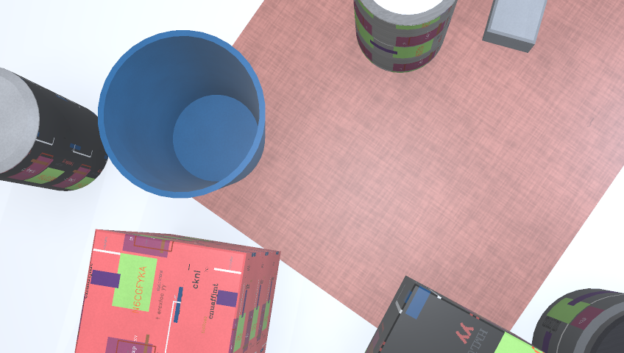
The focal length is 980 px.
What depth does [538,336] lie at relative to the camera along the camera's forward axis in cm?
54.9

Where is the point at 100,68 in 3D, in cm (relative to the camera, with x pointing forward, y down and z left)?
(59.9, -6.6, 12.9)

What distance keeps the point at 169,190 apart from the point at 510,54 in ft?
0.750

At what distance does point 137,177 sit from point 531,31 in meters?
0.237

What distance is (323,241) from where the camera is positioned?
58.2 cm

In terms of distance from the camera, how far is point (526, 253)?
1.885 feet

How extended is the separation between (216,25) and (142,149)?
0.108 metres

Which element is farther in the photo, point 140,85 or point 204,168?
point 204,168

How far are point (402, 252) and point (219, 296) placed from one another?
18.3 centimetres

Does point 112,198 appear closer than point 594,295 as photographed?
No

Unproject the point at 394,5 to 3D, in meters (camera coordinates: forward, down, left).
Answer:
(0.454, -0.079, -0.038)

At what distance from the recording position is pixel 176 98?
567 millimetres

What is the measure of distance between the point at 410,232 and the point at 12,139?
23.7 cm

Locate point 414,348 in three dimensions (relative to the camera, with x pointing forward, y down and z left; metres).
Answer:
(0.448, 0.079, -0.047)

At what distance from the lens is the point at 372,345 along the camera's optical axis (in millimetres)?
529

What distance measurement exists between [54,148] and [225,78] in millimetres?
104

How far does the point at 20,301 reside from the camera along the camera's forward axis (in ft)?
1.940

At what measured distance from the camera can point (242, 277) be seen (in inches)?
16.64

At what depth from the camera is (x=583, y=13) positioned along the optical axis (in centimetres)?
58.3

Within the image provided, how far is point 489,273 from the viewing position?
575 millimetres
